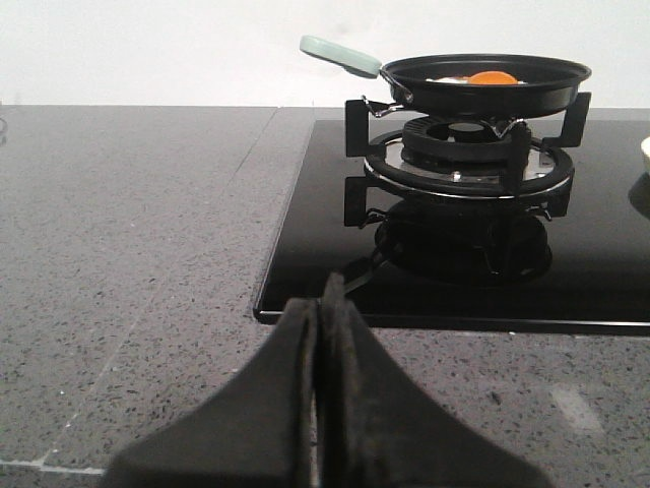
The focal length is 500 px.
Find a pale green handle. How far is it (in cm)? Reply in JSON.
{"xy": [340, 55], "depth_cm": 35.7}
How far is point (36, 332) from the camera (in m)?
0.247
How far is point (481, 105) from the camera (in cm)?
34.7
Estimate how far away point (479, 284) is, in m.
0.277
